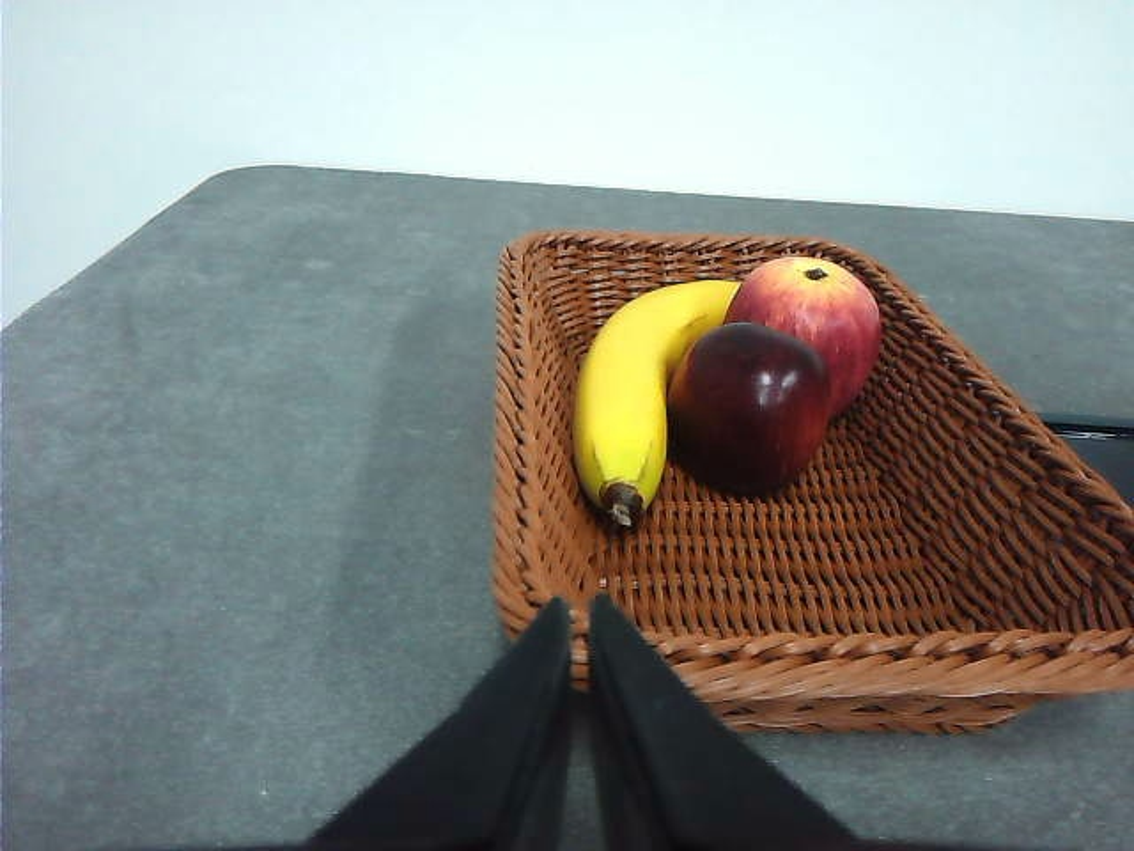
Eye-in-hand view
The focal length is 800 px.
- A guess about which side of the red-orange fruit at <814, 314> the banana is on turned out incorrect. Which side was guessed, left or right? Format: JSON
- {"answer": "right"}
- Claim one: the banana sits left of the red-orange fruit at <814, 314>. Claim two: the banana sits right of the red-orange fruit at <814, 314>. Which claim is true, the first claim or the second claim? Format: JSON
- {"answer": "the first claim"}
